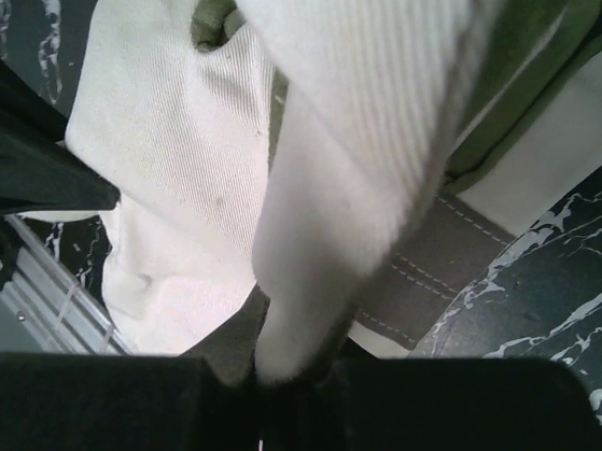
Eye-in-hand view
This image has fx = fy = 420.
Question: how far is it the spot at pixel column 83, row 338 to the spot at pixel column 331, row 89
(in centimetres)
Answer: About 35.8 cm apart.

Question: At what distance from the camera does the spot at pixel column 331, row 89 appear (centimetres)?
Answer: The camera is 5.8 cm from the spot at pixel column 331, row 89.

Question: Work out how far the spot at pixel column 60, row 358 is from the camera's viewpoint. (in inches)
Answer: I'd say 1.3 in.

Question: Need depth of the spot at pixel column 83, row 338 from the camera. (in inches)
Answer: About 13.5 in.

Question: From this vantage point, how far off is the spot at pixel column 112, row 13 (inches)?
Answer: Maybe 4.5 in.

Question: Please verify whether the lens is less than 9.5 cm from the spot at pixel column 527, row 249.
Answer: No

